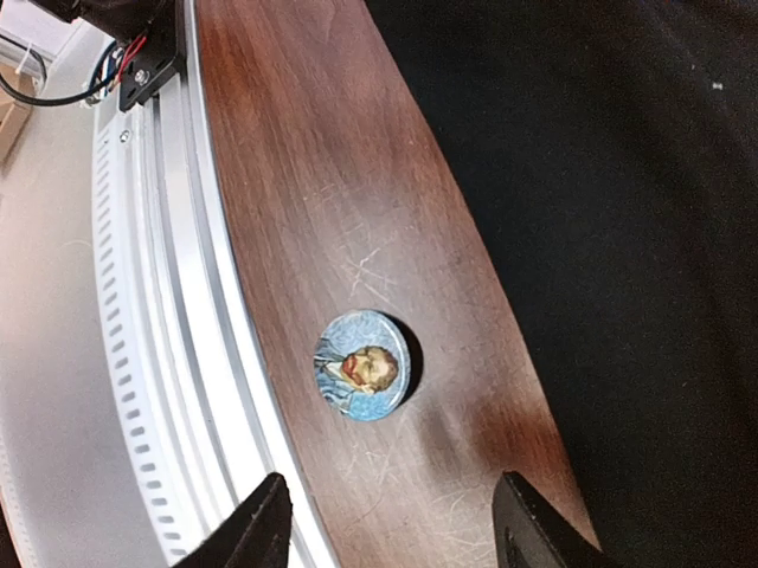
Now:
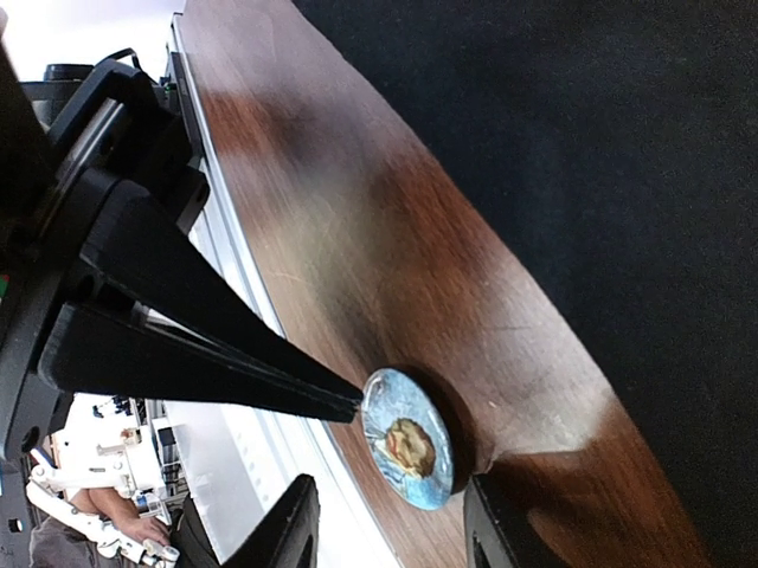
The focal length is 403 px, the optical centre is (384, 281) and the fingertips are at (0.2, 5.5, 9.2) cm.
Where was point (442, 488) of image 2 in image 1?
[393, 400]
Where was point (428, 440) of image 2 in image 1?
[393, 363]
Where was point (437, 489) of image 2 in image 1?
[387, 401]
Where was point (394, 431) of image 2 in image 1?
[358, 355]
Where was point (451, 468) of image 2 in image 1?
[407, 384]
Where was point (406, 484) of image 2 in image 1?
[352, 399]
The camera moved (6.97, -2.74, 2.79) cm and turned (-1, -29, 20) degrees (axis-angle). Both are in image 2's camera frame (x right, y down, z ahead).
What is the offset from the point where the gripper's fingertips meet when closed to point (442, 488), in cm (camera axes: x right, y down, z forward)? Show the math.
In image 1: (393, 400)
Lens distortion: large, but it mostly cancels out here
Without the rotation = (393, 400) rotated by (1, 29, -20) degrees = (665, 361)
Disparity in x = 665 − 442 = 223 px
Pixels from centre = 665 − 384 = 281 px
Depth = (focal length × move right − pixels from centre × move ahead) / disparity = (403 × 6.97 − 281 × 2.79) / 223 = (2808.91 − 783.99) / 223 = 2024.92 / 223 = 9.1 cm
Right of the camera ≈ 1.4 cm
Down from the camera ≈ 5.2 cm
Offset = (right, down, depth) − fingertips = (1.4, 5.2, 9.1) − (0.2, 5.5, 9.2) = (1.2, -0.3, -0.1) cm
Would the fingertips close on that exact spot? yes
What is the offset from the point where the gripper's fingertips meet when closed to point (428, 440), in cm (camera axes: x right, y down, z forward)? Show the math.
In image 1: (393, 363)
Lens distortion: small
Without the rotation = (393, 363) rotated by (1, 29, -20) degrees = (648, 320)
Disparity in x = 648 − 428 = 220 px
Pixels from centre = 648 − 384 = 264 px
Depth = (focal length × move right − pixels from centre × move ahead) / disparity = (403 × 6.97 − 264 × 2.79) / 220 = (2808.91 − 736.56) / 220 = 2072.35 / 220 = 9.4 cm
Right of the camera ≈ 1.1 cm
Down from the camera ≈ 4.0 cm
Offset = (right, down, depth) − fingertips = (1.1, 4.0, 9.4) − (0.2, 5.5, 9.2) = (0.9, -1.5, 0.2) cm
Would the fingertips close on that exact spot? maybe
